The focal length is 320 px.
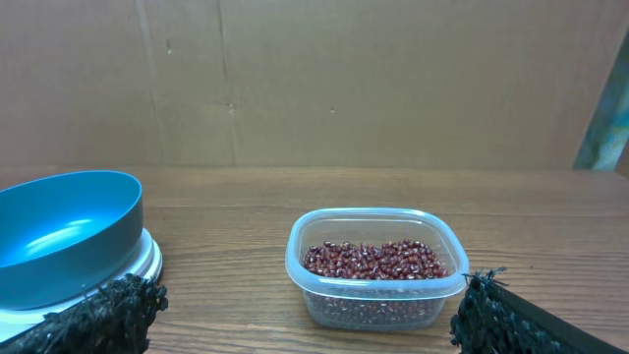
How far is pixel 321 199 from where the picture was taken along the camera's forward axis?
0.522m

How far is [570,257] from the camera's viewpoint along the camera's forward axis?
0.381 m

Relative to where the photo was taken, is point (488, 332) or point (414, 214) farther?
point (414, 214)

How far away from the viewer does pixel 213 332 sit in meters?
0.295

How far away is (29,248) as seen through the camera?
33.8 cm

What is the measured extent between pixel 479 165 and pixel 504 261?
29.0 cm

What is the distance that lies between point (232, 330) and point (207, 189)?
30.7 centimetres

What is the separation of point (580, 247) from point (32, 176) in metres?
0.922

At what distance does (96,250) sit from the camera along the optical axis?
26.9cm

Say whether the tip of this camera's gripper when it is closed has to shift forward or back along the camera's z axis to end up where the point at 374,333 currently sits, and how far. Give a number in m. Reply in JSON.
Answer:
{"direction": "forward", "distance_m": 0.196}

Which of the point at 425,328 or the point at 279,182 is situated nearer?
the point at 425,328

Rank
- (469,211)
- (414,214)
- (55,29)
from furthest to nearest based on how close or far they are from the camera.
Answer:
(55,29) > (469,211) > (414,214)

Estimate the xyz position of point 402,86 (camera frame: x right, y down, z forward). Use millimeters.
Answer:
(162, -159, 567)

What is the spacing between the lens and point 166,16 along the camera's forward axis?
540 mm

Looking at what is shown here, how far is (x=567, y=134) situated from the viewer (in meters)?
0.586

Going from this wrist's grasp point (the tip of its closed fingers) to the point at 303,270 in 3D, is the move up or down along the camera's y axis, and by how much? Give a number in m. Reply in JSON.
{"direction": "down", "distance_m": 0.045}

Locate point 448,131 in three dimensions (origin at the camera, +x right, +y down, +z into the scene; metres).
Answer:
(0.257, -0.083, 0.597)

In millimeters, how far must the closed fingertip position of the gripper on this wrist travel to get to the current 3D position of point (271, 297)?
258

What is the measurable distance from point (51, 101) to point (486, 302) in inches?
30.93

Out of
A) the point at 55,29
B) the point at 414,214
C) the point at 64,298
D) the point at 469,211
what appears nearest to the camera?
the point at 64,298

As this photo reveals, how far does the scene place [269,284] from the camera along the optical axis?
35.0 centimetres

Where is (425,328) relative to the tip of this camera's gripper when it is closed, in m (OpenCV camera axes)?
(0.105, 0.107, 0.199)

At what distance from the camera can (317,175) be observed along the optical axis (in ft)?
1.972

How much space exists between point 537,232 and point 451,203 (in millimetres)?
117

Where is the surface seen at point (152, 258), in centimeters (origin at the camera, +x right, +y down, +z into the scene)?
(-17.6, 9.2, 35.2)

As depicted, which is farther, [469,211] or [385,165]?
[385,165]

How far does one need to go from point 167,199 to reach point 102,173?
0.534ft
